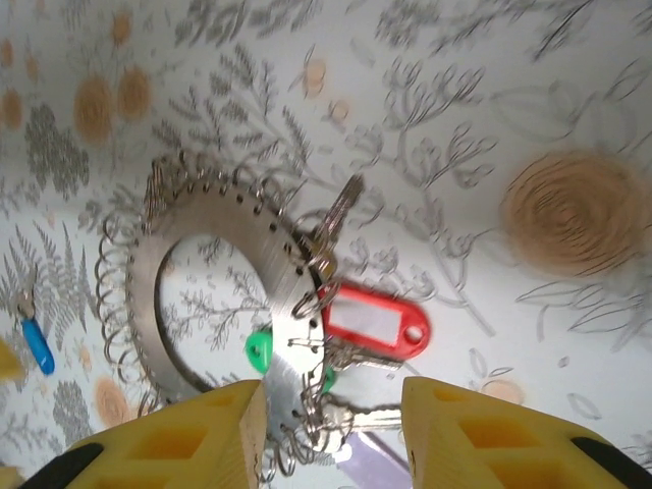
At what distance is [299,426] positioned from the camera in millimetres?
186

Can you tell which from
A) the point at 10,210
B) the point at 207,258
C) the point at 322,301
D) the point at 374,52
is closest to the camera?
the point at 374,52

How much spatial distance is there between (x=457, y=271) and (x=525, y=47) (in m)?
0.075

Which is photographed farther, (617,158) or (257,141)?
(257,141)

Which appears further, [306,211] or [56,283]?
[56,283]

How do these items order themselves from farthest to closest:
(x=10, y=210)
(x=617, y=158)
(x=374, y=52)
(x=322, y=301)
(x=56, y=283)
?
1. (x=10, y=210)
2. (x=56, y=283)
3. (x=322, y=301)
4. (x=374, y=52)
5. (x=617, y=158)

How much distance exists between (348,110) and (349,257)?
0.058m

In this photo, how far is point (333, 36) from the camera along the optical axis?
155mm

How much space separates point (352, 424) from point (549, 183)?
122 mm

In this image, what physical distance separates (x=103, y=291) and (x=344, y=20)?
220 mm

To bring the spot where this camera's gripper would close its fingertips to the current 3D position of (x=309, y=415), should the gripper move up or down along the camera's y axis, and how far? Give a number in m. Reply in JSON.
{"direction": "down", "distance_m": 0.043}

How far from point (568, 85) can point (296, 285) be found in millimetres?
122

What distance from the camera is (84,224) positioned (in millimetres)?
261

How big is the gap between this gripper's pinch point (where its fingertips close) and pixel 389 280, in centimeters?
6.9

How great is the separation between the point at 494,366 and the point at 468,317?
1.9cm

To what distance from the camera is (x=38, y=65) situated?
26.8 centimetres

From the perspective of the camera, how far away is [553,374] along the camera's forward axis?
12.9 cm

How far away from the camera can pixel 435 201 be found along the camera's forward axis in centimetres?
14.3

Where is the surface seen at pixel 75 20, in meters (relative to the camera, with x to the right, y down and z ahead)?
(-0.155, -0.137, 0.241)

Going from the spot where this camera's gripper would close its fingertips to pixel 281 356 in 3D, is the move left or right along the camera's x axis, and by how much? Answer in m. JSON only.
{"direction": "left", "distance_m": 0.023}

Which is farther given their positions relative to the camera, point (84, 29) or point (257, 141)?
point (84, 29)

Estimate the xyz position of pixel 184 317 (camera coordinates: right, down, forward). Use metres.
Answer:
(-0.080, 0.040, 0.219)

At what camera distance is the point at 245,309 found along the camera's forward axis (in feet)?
0.642

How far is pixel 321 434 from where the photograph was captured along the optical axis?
0.180m

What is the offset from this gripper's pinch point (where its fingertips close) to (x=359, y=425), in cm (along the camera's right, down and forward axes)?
(1.2, 4.2, 7.6)

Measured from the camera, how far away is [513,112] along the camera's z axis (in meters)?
0.127

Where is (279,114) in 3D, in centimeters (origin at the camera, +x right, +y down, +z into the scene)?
(-2.1, -5.6, 17.2)
